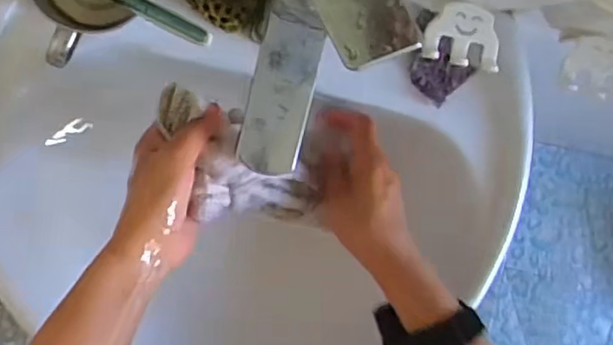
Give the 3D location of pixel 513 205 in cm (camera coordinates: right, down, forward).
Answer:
(18.0, 2.7, 54.2)

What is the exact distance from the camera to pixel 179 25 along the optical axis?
1.221 feet

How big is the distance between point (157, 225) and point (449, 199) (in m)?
0.278

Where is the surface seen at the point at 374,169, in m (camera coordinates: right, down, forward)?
(0.052, -0.003, 0.474)

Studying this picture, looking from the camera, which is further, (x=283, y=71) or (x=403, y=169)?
(x=403, y=169)

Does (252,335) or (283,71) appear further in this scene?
(252,335)

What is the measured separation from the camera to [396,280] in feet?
1.466

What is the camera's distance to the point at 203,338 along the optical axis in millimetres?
617

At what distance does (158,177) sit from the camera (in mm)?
379

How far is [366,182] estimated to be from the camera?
47.0 cm

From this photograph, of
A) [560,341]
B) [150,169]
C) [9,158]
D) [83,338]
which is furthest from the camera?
[560,341]

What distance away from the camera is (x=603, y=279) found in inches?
56.21

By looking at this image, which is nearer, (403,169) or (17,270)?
(17,270)

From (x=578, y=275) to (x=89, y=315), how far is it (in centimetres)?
130.5

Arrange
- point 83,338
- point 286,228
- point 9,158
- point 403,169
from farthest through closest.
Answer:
point 286,228
point 403,169
point 9,158
point 83,338

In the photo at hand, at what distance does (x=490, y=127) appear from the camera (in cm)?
54.3

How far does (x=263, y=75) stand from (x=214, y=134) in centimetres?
5.7

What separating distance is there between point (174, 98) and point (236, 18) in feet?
0.317

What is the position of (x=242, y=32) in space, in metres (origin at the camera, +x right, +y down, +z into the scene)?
(-0.055, -0.118, 0.482)

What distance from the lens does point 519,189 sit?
0.538 meters

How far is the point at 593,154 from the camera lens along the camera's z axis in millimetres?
1387

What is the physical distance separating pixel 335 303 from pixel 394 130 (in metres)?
0.171

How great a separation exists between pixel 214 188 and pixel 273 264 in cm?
20.0
